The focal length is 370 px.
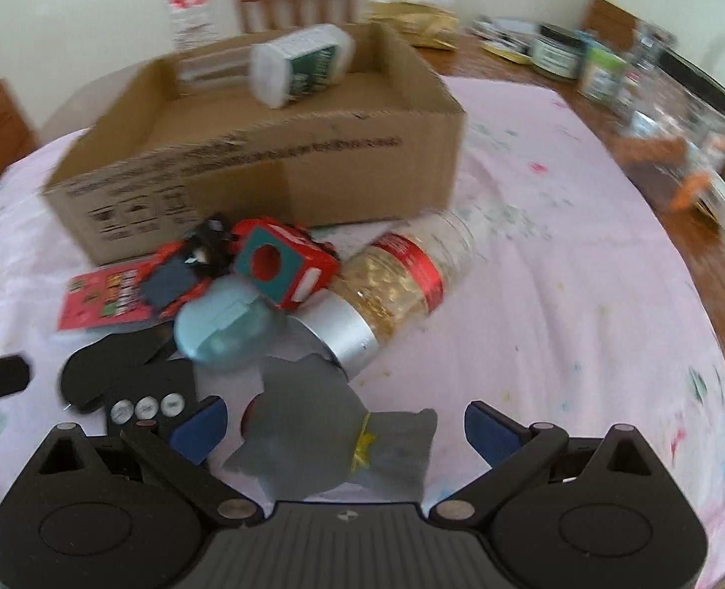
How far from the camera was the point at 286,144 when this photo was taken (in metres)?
0.17

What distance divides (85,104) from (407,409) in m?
0.66

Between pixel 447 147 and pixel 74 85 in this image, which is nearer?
pixel 447 147

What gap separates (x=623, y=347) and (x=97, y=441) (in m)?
0.25

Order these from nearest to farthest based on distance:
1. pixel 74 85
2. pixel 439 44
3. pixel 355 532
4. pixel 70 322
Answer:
1. pixel 355 532
2. pixel 70 322
3. pixel 439 44
4. pixel 74 85

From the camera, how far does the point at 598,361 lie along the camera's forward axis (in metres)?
0.18

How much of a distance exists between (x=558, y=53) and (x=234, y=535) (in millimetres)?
584

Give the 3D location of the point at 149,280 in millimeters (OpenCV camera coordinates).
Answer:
(-108, -9, 166)

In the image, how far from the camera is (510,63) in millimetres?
438

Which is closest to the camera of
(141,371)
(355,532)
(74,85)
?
(355,532)

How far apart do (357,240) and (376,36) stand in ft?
0.87

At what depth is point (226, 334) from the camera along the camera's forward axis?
6.50 inches

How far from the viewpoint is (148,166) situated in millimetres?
162

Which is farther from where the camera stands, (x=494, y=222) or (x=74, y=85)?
(x=74, y=85)

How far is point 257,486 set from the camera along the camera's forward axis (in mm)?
143

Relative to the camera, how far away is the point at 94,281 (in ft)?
0.65

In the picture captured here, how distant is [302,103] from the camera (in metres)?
0.31

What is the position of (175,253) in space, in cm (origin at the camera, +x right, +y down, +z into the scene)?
(-8.9, -2.1, 15.9)

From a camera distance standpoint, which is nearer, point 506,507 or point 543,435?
point 506,507

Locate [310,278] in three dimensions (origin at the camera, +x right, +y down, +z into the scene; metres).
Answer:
(-0.023, -0.007, 0.162)

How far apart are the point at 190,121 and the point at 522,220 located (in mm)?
302

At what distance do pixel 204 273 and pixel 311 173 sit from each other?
0.249ft

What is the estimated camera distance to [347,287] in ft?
0.51
